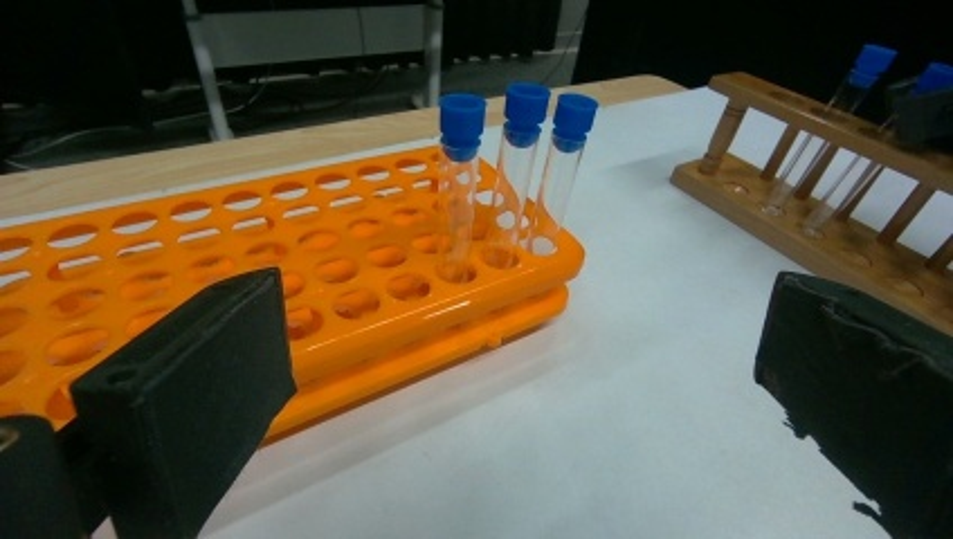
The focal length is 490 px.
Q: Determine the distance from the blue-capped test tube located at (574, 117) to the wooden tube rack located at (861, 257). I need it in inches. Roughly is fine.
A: 10 inches
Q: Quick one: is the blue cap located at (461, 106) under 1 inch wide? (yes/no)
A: yes
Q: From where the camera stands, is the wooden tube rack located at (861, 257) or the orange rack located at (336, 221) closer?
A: the orange rack
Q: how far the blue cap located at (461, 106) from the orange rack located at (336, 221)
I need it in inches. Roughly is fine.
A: 4 inches
